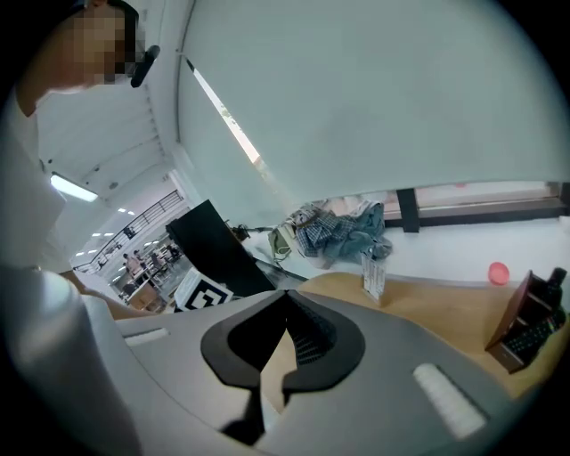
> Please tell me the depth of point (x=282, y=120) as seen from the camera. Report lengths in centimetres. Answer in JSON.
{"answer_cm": 62.2}
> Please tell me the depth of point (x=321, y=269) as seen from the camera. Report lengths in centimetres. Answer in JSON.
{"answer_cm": 67.7}
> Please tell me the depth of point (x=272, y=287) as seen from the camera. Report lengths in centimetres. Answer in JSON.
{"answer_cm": 128.4}
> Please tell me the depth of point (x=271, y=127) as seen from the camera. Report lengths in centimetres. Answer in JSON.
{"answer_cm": 69.8}
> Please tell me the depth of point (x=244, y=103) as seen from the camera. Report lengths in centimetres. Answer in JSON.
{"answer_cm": 67.2}
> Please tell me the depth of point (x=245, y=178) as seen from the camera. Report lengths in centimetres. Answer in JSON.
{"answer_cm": 123.7}
